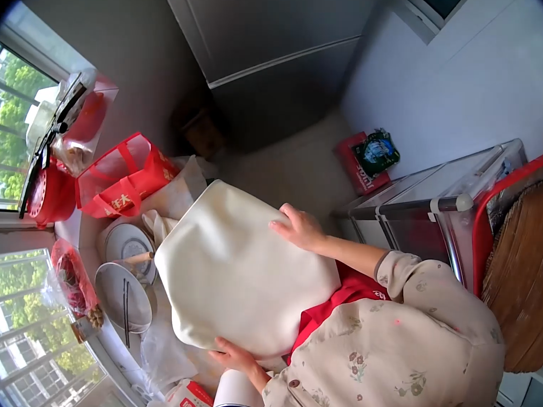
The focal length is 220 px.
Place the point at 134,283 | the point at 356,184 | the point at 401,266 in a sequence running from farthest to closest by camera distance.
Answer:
the point at 356,184
the point at 134,283
the point at 401,266

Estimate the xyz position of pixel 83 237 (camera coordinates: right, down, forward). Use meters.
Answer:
(-0.770, 0.121, 0.641)

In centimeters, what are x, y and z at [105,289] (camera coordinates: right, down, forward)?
(-58.1, 28.6, 55.5)

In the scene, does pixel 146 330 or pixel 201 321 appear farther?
pixel 146 330

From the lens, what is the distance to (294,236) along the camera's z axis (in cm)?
43.5

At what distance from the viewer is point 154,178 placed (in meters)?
0.552

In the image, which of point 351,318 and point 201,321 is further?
point 201,321

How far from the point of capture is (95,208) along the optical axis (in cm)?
51.1

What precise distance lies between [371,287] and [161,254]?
48.4 centimetres

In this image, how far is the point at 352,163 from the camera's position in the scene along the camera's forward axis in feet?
4.111

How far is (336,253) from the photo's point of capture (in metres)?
0.411

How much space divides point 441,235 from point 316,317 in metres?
0.347

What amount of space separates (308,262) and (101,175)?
2.305 feet

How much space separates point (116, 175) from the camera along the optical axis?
0.621 meters

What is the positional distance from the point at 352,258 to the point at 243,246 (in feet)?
0.735

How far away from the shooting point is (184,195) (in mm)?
644

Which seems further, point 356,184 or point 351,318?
point 356,184

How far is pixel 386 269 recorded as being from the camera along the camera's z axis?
339 mm

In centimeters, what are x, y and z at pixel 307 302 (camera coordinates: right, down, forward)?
(8.1, 22.4, 46.0)

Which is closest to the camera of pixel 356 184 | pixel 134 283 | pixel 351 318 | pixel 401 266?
pixel 351 318

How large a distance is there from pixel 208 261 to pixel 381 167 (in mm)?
1095

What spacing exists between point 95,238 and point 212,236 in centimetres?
60.3

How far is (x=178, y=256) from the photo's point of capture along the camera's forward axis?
0.418 m
